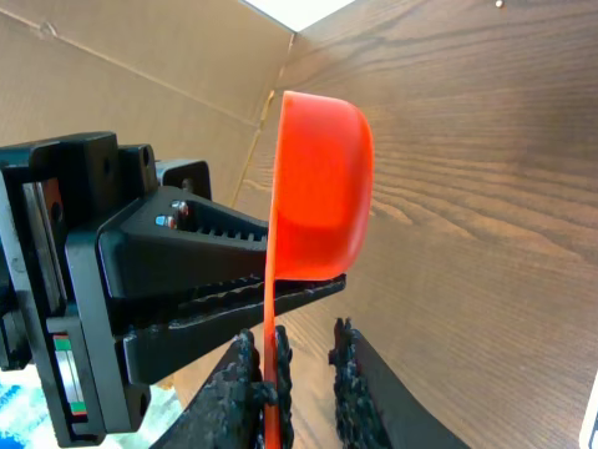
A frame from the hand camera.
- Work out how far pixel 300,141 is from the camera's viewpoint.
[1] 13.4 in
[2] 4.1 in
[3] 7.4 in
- 2
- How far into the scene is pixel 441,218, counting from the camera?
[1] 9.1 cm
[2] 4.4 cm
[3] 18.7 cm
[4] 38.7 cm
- 4
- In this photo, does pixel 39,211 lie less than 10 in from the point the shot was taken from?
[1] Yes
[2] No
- 1
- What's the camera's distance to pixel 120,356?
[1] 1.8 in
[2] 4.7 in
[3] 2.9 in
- 2
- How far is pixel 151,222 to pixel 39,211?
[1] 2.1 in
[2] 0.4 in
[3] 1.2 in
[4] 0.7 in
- 3
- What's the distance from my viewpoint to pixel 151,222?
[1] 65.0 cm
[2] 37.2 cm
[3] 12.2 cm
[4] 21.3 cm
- 3
